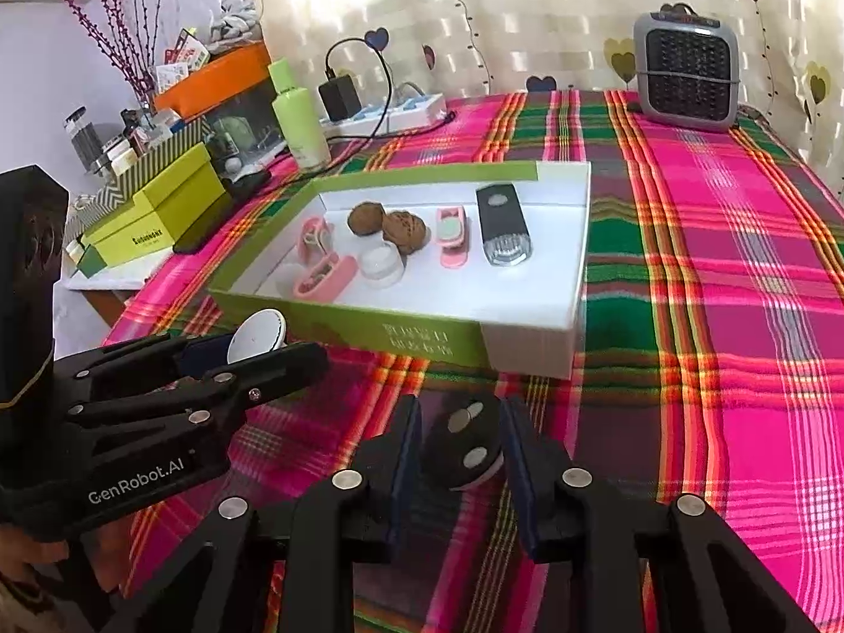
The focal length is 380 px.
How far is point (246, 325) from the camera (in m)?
0.156
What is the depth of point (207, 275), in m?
0.328
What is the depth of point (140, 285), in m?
0.398
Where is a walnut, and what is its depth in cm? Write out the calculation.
Pixel: (405, 229)
Endpoints: (386, 214), (422, 246)
Size in pixels = sqrt((422 - 386)^2 + (246 - 214)^2) = 48 px
Actual size ≈ 3.2 cm
Distance = focal length * actual size / size in pixels = 380 * 3.2 / 48 = 25.3 cm
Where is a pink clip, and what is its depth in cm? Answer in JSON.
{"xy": [329, 277], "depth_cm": 23.3}
